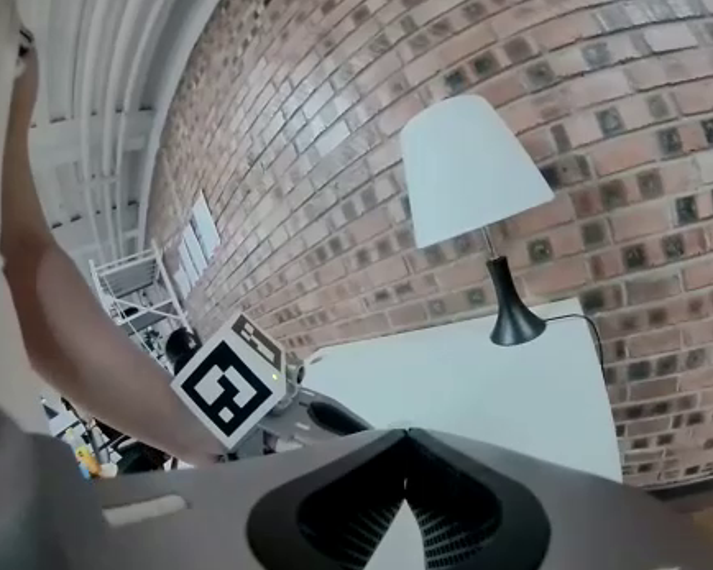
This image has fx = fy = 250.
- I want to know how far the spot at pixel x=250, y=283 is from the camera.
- 1096 mm from the camera.
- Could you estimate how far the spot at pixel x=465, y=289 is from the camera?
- I'd say 501 mm.
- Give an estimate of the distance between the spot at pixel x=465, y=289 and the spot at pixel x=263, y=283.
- Estimated: 803 mm.
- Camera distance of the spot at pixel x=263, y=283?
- Close to 1017 mm.
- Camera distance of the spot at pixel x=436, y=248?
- Around 519 mm.
